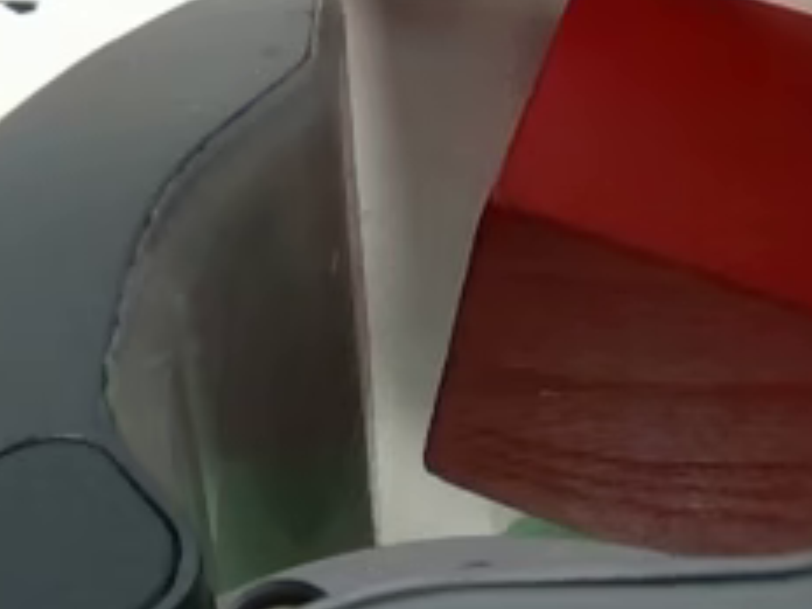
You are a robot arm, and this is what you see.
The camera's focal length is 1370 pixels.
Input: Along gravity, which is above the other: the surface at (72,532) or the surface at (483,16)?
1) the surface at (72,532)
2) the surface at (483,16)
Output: 1) the surface at (72,532)
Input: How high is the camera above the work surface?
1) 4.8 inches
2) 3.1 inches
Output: 1) 4.8 inches
